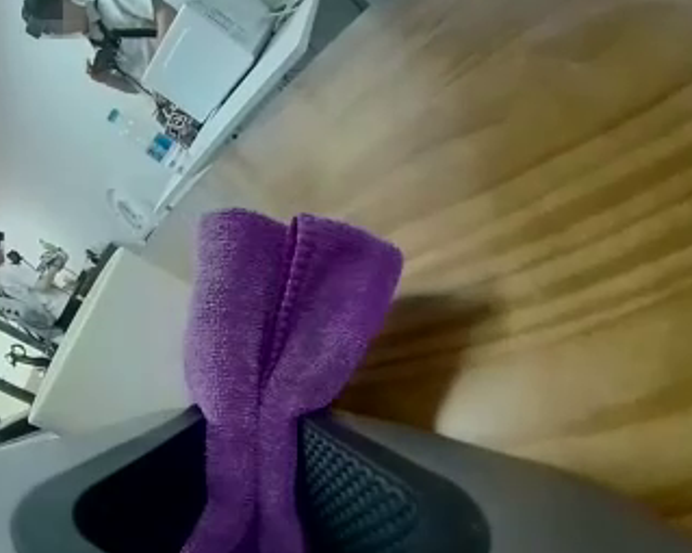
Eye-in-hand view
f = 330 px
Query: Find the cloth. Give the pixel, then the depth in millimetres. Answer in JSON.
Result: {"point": [270, 337], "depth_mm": 99}
